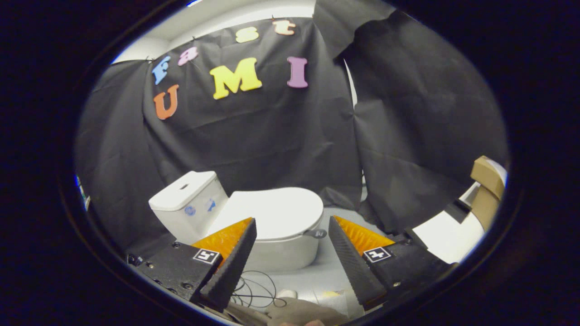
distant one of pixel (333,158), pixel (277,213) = pixel (333,158)
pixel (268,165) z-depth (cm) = 113.8
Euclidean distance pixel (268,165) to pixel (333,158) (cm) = 50.3
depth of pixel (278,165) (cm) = 114.3
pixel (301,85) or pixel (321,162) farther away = pixel (321,162)
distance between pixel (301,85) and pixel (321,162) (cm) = 68.0
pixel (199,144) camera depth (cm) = 101.4
